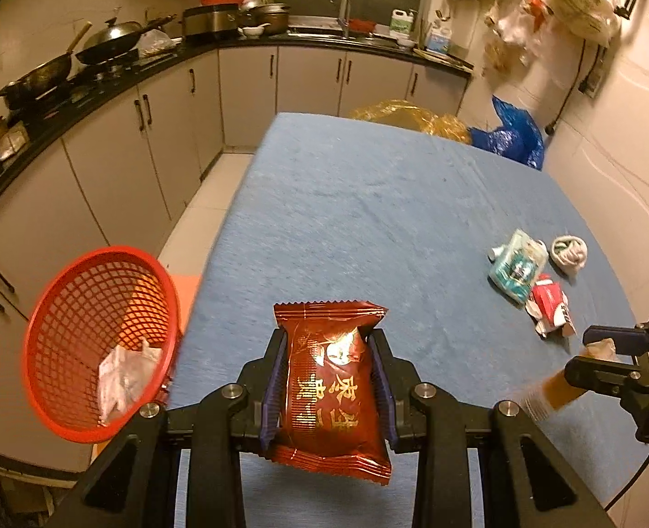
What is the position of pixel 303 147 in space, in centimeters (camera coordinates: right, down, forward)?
(-3.4, -18.1, 41.3)

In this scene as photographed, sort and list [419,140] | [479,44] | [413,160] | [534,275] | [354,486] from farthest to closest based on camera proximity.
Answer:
[479,44]
[419,140]
[413,160]
[534,275]
[354,486]

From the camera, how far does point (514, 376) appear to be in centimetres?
20.7

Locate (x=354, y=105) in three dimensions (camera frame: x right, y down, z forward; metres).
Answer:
(0.168, -0.896, 1.405)

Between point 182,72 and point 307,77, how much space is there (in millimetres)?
673

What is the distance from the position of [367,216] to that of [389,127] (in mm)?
304

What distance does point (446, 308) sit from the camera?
0.828ft

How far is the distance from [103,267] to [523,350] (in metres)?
0.465

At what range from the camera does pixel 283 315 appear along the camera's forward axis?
0.120 metres

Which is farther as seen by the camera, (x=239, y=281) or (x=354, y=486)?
(x=239, y=281)

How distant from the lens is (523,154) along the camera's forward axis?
2.301 ft

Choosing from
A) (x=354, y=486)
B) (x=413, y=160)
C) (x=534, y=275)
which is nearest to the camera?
(x=354, y=486)

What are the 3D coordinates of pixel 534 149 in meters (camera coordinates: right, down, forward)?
(0.695, -0.380, 0.686)

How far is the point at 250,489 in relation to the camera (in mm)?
138

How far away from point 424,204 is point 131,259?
36.1 cm

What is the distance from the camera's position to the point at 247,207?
309 mm

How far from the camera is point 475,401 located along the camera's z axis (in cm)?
19.2

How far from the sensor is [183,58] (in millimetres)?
877

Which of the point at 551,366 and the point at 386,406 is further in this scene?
the point at 551,366

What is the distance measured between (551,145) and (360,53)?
1043 millimetres

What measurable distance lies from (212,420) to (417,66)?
164.9 centimetres

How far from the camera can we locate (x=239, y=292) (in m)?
0.237
